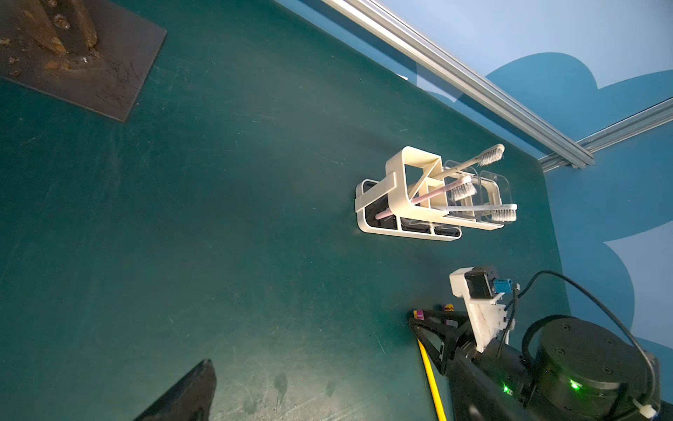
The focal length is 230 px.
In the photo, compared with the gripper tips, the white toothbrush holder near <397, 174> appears higher.
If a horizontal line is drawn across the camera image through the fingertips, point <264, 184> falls above it.
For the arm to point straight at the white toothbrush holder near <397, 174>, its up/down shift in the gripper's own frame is 1 cm up.
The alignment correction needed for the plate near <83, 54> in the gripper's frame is 27 cm to the left and 13 cm up.
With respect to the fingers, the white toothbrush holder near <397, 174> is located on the right.
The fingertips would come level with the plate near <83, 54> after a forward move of 25 cm.
